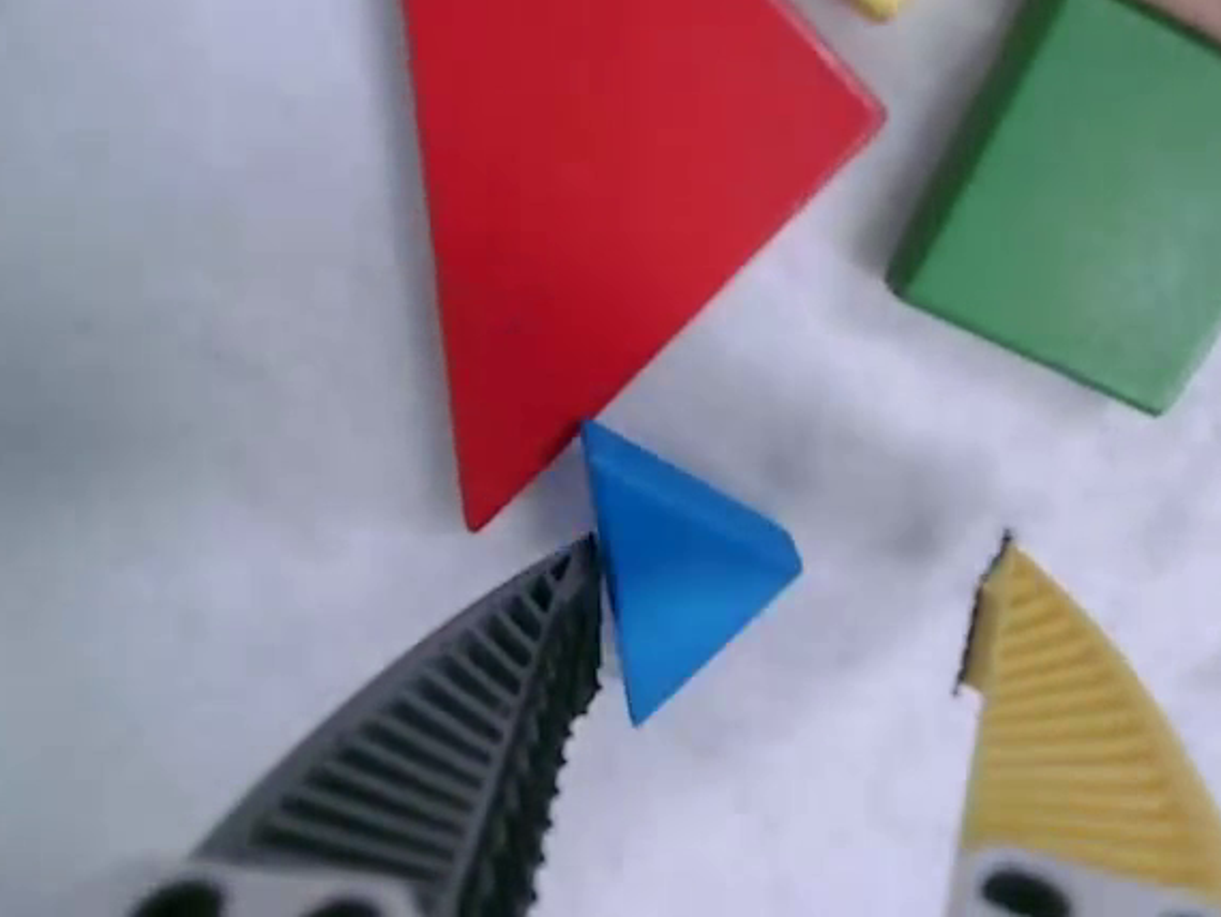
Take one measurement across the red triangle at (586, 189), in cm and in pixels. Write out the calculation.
Physical size ≈ 4.5 cm
Opposite edges: (429, 209), (850, 157)
Apparent size = √((850 − 429)² + (209 − 157)²) = 424 px
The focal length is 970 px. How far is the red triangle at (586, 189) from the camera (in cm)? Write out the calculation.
Depth = focal length × physical size ÷ apparent size = 970 × 4.5 ÷ 424 = 10.3 cm
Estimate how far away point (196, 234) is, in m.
0.12
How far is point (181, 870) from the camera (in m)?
0.07
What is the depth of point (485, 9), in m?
0.10
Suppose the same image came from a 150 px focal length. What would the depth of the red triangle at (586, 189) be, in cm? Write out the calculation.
Depth = focal length × physical size ÷ apparent size = 150 × 4.5 ÷ 424 = 1.6 cm
